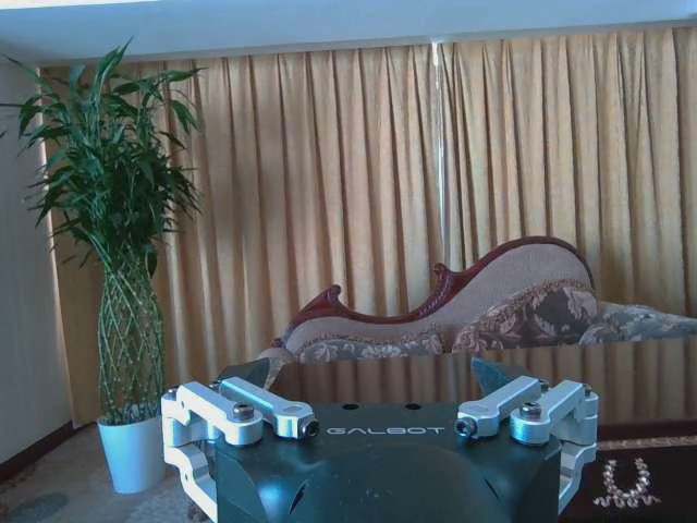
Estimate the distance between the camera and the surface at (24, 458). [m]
2.39

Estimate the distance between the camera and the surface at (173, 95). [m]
2.72

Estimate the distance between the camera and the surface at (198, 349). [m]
2.80

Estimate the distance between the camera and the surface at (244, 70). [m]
2.74

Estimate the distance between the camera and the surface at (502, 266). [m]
2.24

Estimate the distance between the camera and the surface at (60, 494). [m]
2.08

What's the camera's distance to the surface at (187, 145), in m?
2.75

